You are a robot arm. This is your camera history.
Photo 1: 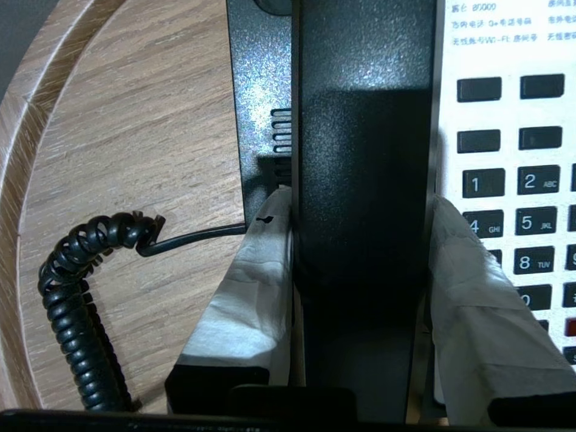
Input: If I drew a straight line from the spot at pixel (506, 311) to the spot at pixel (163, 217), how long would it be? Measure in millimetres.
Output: 147 mm
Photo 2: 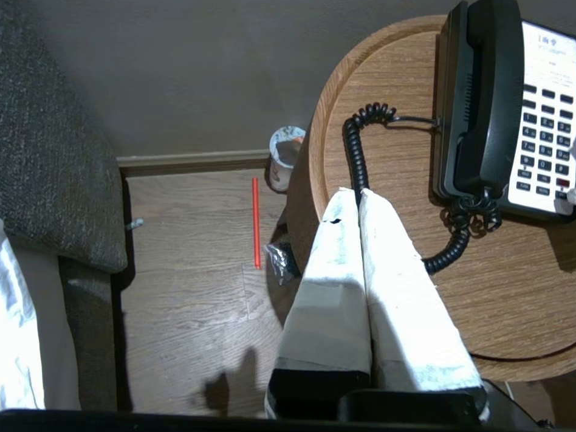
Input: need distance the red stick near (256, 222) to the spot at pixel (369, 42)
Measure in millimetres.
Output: 631 mm
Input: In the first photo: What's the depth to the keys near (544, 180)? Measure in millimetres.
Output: 133 mm
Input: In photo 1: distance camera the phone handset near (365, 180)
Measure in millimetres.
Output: 111 mm
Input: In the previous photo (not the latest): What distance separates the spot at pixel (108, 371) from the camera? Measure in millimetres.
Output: 181 mm
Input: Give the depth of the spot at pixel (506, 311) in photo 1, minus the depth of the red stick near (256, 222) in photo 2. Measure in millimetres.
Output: -914 mm
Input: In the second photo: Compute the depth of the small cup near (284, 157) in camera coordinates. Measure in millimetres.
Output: 870 mm
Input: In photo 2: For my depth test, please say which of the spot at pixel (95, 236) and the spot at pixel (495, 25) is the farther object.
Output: The spot at pixel (95, 236)
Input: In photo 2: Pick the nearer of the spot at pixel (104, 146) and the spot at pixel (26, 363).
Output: The spot at pixel (26, 363)
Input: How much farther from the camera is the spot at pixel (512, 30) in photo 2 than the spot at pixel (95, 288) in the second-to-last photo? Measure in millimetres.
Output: 162 mm
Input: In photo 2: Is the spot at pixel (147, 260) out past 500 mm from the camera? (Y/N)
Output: Y
